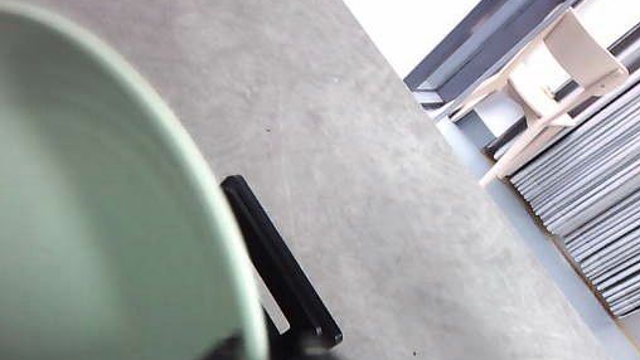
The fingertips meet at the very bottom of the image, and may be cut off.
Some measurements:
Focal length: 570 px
[request] Sideways and up-down adjustment to point the claw at the green plate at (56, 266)? Give it in inches. Answer in JSON. Count left and down as positive.
[reply] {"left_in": 2.3, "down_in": -0.4}
[request] Measured only along the gripper's pointing direction, how far away from the fingertips is the green plate? Give it in inches. Answer in JSON.
[reply] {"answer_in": 1.1}
